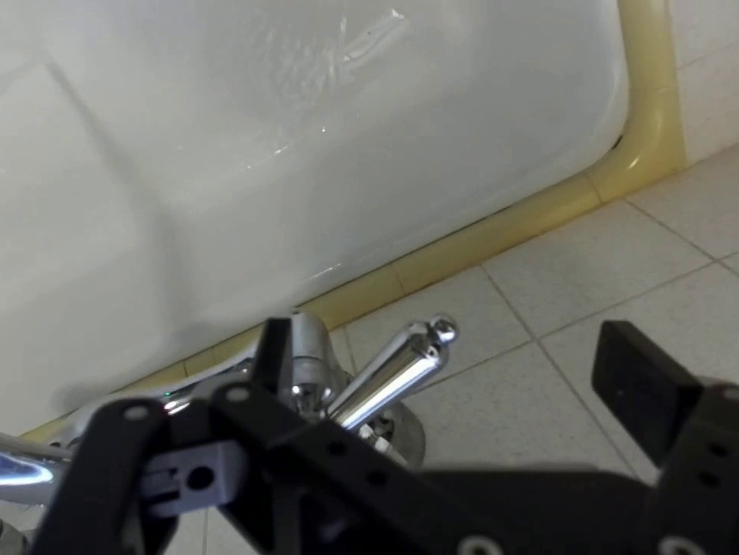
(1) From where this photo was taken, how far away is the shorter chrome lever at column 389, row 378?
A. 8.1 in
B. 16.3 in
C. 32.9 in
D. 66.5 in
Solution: A
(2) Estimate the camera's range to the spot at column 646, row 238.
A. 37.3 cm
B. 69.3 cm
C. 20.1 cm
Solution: A
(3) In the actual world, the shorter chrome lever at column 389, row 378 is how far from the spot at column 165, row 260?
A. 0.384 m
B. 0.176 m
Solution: A
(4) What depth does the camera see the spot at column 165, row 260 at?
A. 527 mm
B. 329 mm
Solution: A
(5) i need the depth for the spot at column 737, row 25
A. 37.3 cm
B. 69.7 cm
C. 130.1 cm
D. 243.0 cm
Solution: A
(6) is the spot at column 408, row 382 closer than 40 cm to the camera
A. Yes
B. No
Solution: A
